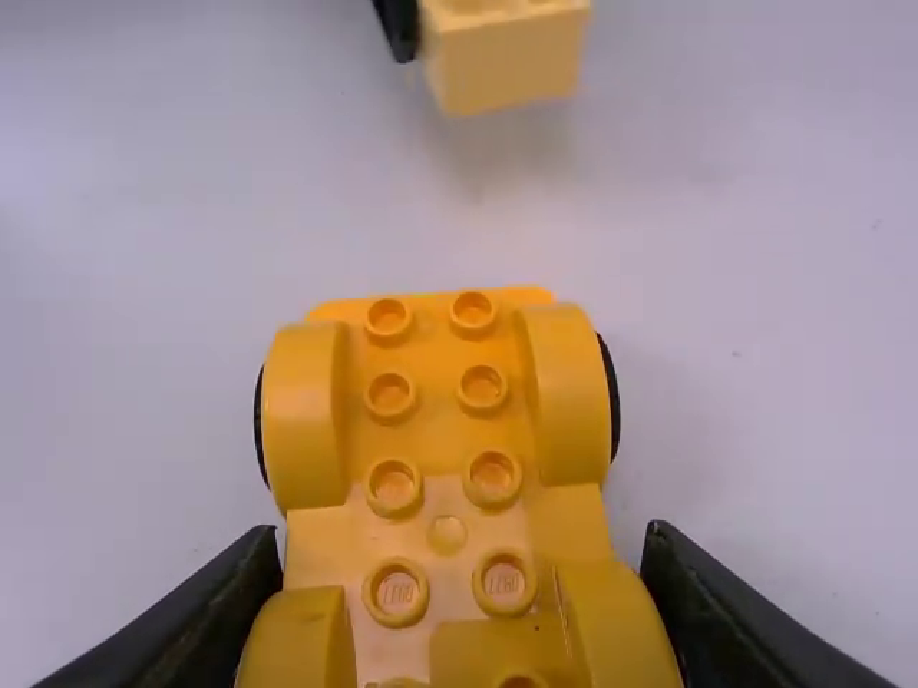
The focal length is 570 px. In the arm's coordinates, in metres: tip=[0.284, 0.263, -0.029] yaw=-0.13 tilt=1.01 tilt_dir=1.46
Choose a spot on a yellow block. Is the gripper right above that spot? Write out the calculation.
Yellow block: at (492, 53)
Spot straight below the gripper: (464, 556)
Gap right in the image: about 0.008 m
Gap up in the image: about 0.093 m
Image right, in the arm's axes = (cos(yaw), sin(yaw)) = (cos(-0.13), sin(-0.13)) = (0.992, -0.130)
Image up, in the arm's axes = (-sin(yaw), cos(yaw)) = (0.130, 0.992)
Move = gap right * image right + gap up * image up = 0.008 * (0.992, -0.130) + 0.093 * (0.130, 0.992) = (0.020, 0.091) m
Target = tip + move = (0.284, 0.263) + (0.020, 0.091) = (0.304, 0.354) m
Distance to move = sqrt(0.020^2 + 0.091^2) = 0.093 m
Lined up (within 0.02 m)? 0.093 >= 0.02, so no
